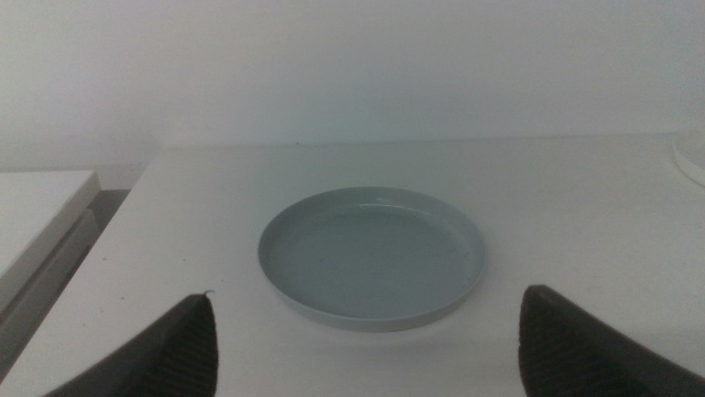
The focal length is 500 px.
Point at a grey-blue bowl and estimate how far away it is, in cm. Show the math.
Position in the image: (372, 256)
Edges: (259, 259), (485, 259)
Size in the image = 485 - 259 = 226 px
Real size ≈ 18.1 cm
Depth = focal length * real size / size in the image = 500 * 18.1 / 226 = 40.0 cm
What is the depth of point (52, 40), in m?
0.548
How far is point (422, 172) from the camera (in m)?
0.559
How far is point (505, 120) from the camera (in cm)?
63.2
